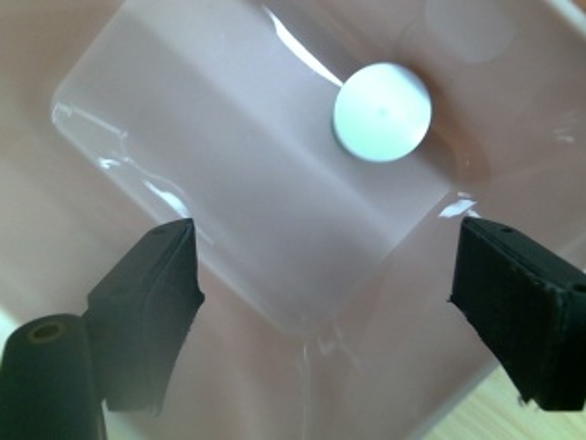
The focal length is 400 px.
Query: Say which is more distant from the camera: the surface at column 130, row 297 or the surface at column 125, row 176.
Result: the surface at column 125, row 176
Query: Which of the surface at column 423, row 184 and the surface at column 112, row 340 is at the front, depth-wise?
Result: That's the surface at column 112, row 340.
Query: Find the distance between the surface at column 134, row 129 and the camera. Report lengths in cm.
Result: The camera is 23 centimeters from the surface at column 134, row 129.
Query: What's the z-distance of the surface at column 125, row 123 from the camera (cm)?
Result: Looks like 23 centimeters.
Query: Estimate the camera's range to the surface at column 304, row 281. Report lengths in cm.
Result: Estimated at 23 centimeters.
